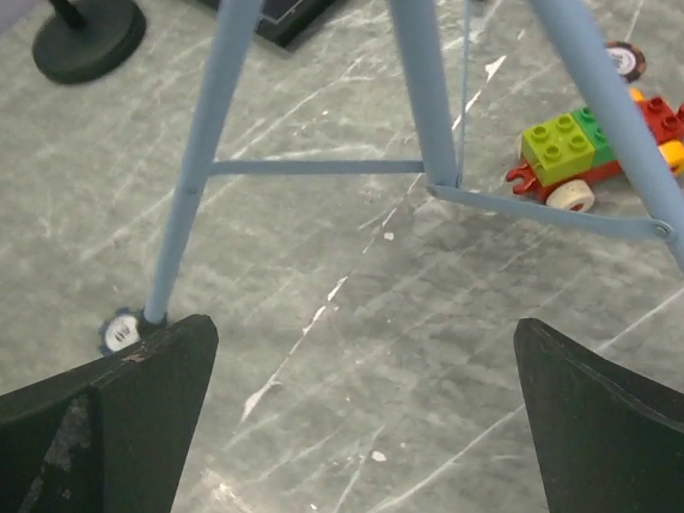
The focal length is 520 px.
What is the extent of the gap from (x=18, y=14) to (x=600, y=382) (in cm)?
73.8

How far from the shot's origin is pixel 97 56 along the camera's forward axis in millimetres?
504

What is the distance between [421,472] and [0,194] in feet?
1.421

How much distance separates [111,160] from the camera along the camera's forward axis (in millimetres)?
461

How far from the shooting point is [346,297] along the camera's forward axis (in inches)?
13.57

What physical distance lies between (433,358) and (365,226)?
105mm

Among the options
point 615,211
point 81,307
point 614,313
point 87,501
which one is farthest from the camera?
point 81,307

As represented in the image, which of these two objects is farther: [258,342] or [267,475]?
[258,342]

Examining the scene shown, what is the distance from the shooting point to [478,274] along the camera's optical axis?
0.326 metres

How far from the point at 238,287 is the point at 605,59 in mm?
278

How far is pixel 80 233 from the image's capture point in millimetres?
433

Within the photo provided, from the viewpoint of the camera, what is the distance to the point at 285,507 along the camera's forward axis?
0.978 ft

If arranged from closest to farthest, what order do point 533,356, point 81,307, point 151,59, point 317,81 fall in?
point 533,356 < point 81,307 < point 317,81 < point 151,59

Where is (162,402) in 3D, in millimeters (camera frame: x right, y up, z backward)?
(-40, -32, -118)

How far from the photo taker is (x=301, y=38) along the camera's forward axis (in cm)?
46.4

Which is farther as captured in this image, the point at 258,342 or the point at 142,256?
the point at 142,256

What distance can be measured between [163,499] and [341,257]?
24.9cm

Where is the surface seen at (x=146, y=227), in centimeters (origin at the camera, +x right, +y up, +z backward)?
(-15.2, 2.2, -41.8)

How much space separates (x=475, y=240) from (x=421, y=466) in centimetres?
14.4

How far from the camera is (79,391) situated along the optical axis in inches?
3.58

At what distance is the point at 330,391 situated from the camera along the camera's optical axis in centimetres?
32.0

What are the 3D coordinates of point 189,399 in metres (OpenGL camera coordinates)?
(-0.038, -0.036, -0.133)

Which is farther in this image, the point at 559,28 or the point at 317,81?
the point at 317,81
